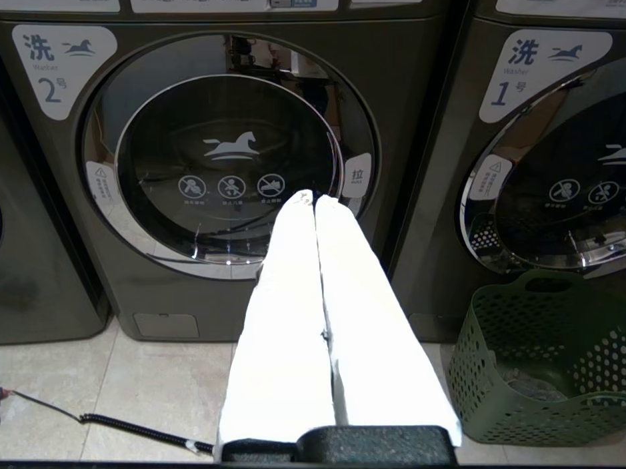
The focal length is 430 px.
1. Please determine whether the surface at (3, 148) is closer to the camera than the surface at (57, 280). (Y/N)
Y
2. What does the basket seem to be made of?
Green plastic
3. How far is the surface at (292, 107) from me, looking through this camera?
0.715m
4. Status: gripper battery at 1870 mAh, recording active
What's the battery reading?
1870 mAh
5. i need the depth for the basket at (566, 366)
1.181m
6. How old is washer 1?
Can't tell from the photo
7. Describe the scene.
A row of dark front-loading washing machines stands on a light tiled floor, two of them labelled 1 and 2. A green perforated basket sits in front of the machine on the right. Two white gripper fingers reach in from the bottom, and a black coiled cable lies on the floor at the left.
